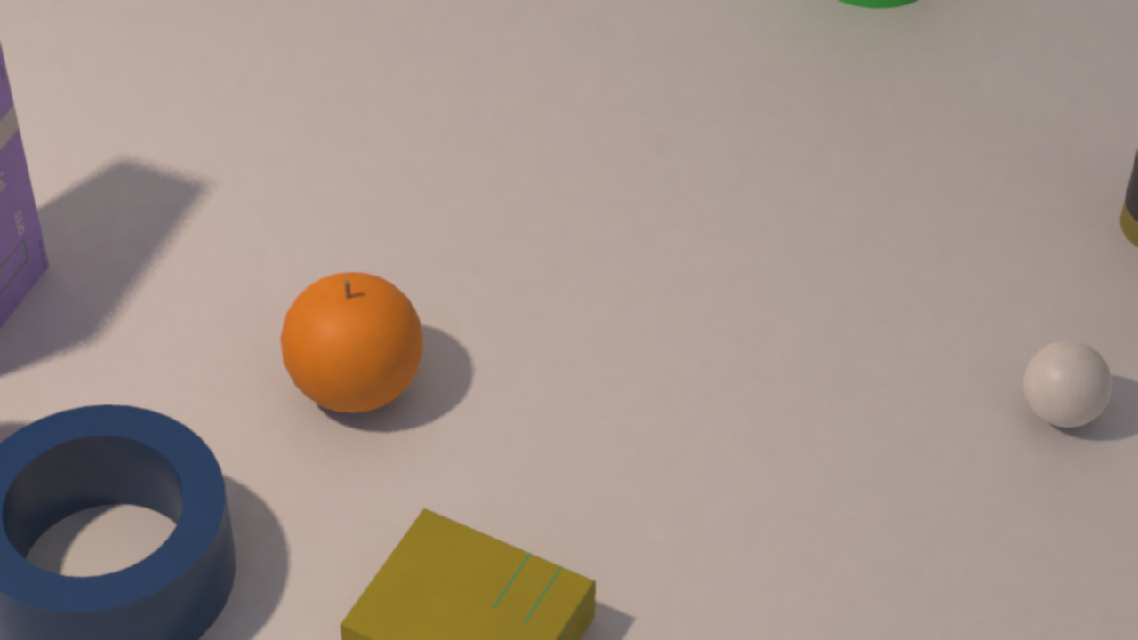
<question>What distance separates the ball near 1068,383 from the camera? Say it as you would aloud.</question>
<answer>one hundred seven centimetres</answer>
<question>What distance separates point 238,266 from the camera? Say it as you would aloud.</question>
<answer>one hundred sixteen centimetres</answer>
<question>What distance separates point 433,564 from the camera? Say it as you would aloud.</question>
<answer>one hundred one centimetres</answer>
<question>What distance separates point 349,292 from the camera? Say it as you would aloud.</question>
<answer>one hundred seven centimetres</answer>
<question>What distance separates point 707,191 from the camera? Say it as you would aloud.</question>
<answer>one hundred twenty centimetres</answer>
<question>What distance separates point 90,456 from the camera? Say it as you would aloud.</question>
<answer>one hundred four centimetres</answer>
